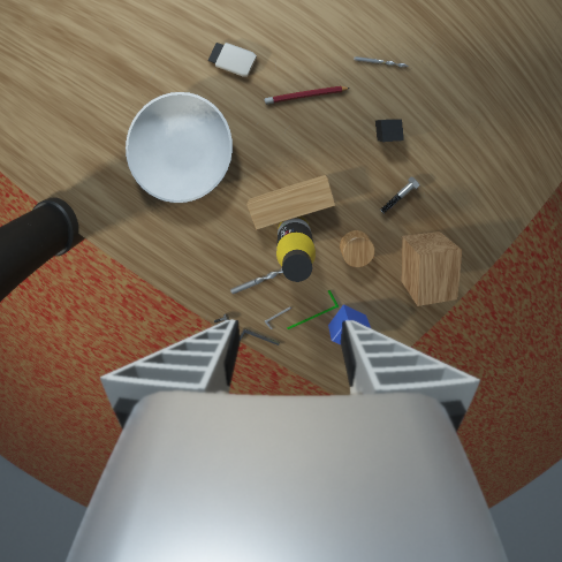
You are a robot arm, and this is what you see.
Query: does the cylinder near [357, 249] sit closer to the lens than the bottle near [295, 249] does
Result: No.
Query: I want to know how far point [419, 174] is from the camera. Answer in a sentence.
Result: The camera is separated from point [419, 174] by 39.2 centimeters.
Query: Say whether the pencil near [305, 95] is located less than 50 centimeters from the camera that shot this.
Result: Yes.
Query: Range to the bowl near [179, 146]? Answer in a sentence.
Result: Measured from the camera, the bowl near [179, 146] is 37.6 centimeters away.
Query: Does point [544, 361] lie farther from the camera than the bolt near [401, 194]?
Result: Yes.
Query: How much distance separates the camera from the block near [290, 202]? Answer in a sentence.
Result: Seen from the camera, the block near [290, 202] lies at a depth of 38.5 centimeters.
